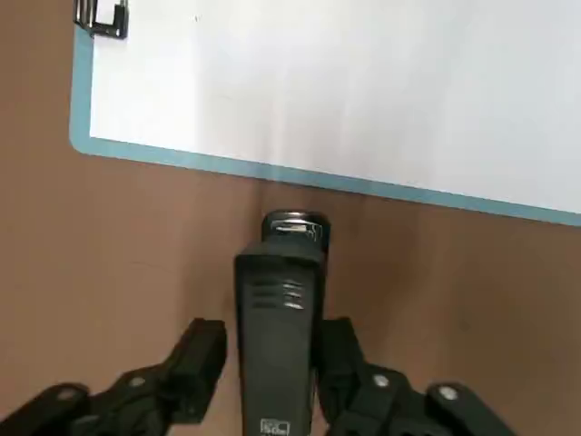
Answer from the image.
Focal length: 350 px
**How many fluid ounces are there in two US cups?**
There are 16 US fluid ounces in two US cups.

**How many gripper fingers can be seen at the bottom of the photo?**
Two fingers

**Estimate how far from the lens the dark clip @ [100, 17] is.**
18.5 cm

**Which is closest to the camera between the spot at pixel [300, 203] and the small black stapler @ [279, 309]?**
The small black stapler @ [279, 309]

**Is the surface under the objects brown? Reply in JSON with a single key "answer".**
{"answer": "yes"}

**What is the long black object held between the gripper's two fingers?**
It is a stapler.

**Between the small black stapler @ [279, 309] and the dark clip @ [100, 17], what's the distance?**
18.1 cm

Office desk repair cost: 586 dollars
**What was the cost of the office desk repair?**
586 dollars

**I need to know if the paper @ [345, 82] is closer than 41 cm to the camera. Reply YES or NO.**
YES

